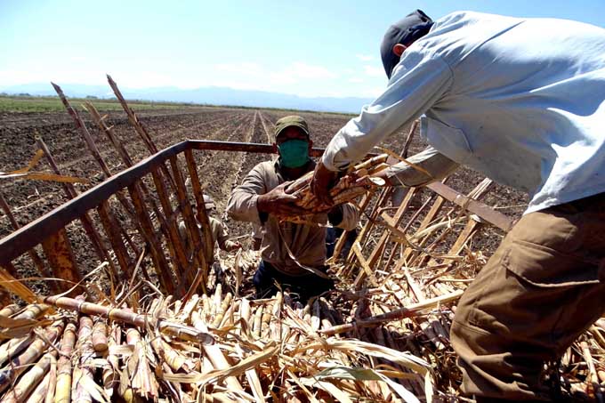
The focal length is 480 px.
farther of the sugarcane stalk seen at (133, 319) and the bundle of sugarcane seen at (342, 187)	The bundle of sugarcane.
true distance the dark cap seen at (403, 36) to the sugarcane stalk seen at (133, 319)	3.7 ft.
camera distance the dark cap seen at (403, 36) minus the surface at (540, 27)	0.7 ft.
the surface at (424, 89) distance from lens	4.1 ft.
